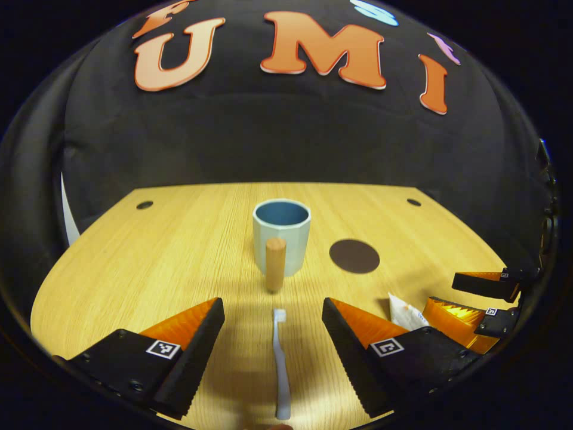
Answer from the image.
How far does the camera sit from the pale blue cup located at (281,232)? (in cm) 20.8cm
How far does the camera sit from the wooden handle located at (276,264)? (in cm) 19.0cm
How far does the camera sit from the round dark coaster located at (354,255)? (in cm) 30.2cm
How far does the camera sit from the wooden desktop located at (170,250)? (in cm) 29.3cm
